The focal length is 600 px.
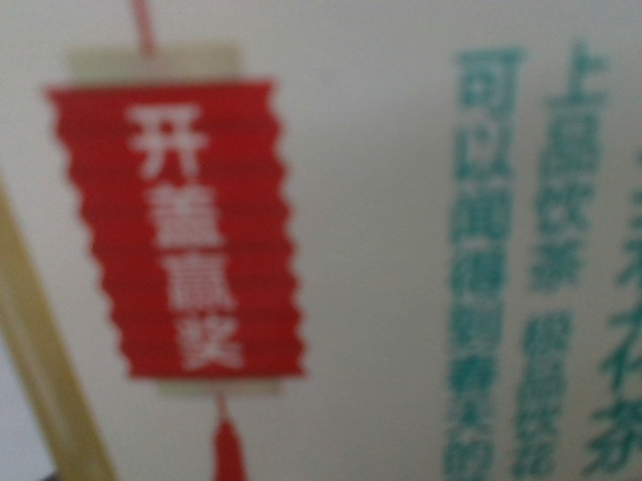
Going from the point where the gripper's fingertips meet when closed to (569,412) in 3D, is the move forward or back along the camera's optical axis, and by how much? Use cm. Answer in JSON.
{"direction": "back", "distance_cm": 2.5}

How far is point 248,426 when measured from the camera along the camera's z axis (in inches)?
2.58

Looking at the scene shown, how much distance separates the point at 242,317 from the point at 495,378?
2.6 cm

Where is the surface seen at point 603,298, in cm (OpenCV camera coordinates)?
(2.9, 0.6, 6.2)

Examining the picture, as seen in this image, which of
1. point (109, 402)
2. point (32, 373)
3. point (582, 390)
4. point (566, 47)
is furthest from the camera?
point (32, 373)

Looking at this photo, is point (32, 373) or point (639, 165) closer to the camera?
point (639, 165)

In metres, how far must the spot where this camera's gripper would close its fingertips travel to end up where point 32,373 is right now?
0.14

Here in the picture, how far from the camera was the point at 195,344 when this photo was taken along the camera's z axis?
0.06 metres

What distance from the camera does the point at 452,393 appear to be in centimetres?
5.9

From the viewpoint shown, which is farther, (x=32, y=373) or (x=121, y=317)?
(x=32, y=373)

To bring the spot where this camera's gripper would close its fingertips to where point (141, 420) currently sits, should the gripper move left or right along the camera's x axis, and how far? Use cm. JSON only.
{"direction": "left", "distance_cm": 3.1}

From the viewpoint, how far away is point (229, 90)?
52mm

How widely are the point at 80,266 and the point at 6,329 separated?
0.605 ft

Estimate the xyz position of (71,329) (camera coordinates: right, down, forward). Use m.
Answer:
(-0.027, 0.010, 0.069)

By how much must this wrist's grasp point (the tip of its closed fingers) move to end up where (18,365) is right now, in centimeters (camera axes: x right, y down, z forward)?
(-11.2, 1.1, 9.0)

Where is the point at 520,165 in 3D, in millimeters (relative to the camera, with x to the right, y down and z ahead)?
(18, -7, 52)

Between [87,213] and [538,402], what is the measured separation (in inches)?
1.97

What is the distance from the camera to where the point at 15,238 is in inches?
2.66

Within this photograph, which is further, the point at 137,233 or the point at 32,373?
the point at 32,373

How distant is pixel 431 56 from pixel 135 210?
0.03 m

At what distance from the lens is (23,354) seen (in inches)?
8.32

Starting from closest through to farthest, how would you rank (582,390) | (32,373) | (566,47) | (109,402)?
(566,47) < (109,402) < (582,390) < (32,373)

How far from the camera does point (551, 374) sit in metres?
0.06

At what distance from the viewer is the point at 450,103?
1.96 inches

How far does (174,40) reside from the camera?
5.2cm
